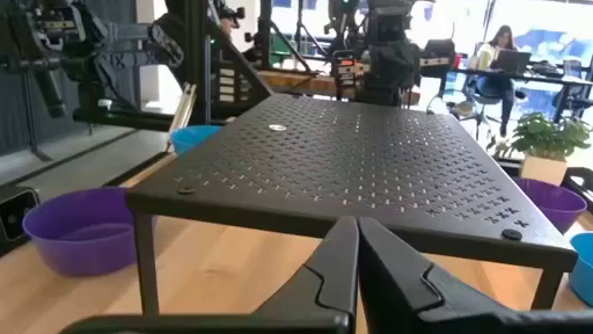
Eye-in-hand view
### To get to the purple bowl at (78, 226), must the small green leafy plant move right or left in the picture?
left

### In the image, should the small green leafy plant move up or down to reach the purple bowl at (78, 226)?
down

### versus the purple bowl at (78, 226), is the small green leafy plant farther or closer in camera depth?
farther

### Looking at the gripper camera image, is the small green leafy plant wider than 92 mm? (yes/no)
no

